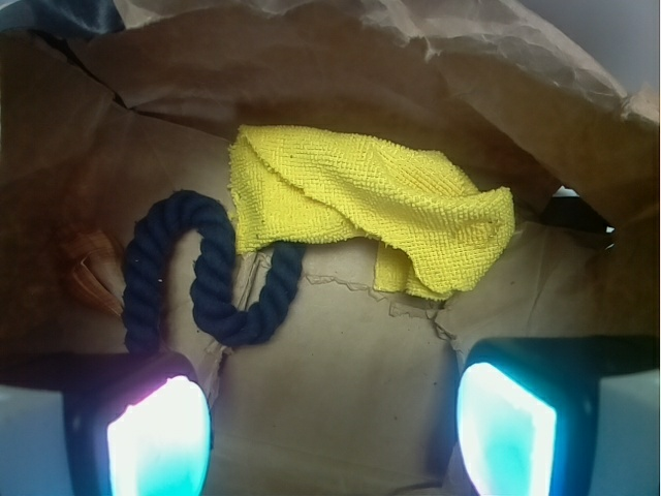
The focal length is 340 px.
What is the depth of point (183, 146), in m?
0.194
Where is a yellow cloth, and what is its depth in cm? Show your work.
Position in the image: (308, 185)
Edges: (230, 181), (507, 243)
Size in the image = sqrt((507 - 230)^2 + (243 - 181)^2) = 284 px
Physical size: about 13.7 cm
Distance = focal length * physical size / size in the image = 340 * 13.7 / 284 = 16.4 cm
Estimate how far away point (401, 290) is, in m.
0.172
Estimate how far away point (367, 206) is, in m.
0.152
